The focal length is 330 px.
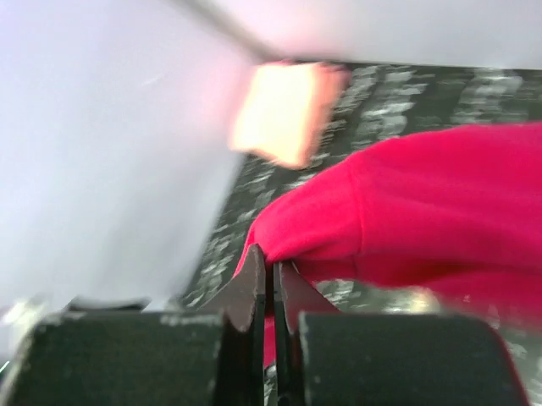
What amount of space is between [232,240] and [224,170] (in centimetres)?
20.6

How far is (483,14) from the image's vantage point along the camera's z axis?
389 mm

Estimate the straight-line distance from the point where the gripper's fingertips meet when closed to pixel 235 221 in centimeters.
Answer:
68.4

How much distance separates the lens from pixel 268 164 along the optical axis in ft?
2.58

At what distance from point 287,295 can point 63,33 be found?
2.428ft

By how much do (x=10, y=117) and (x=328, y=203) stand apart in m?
0.71

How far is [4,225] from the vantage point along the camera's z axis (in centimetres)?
65.3

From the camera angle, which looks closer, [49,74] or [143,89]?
[49,74]

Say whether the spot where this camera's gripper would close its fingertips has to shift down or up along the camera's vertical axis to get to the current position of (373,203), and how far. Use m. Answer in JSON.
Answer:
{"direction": "up", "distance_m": 0.021}

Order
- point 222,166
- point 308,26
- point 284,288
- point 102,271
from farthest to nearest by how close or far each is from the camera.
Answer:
point 222,166, point 102,271, point 308,26, point 284,288

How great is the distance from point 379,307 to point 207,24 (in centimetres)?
70.2

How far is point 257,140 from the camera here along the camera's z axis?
2.498 feet

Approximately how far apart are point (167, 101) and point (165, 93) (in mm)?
17

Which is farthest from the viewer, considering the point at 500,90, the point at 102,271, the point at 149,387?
the point at 102,271

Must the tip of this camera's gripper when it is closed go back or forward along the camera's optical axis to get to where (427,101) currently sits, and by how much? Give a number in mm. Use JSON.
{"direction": "forward", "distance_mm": 397}

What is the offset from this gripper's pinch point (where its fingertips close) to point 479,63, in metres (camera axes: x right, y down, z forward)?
(0.310, -0.234, 0.343)

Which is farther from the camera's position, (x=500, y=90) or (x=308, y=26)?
(x=308, y=26)

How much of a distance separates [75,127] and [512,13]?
742 millimetres

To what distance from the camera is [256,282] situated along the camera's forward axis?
0.301ft

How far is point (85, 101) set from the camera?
667mm

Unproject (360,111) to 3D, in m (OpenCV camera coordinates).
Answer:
(0.165, -0.184, 0.637)

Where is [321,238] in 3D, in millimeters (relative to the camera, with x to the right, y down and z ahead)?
(17, 12, 122)

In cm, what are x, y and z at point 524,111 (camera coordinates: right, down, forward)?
(34.0, -13.0, 44.6)

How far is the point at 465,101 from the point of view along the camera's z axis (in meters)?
0.50

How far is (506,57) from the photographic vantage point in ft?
1.48

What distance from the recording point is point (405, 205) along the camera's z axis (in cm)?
13.0

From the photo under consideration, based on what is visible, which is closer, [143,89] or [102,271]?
[143,89]
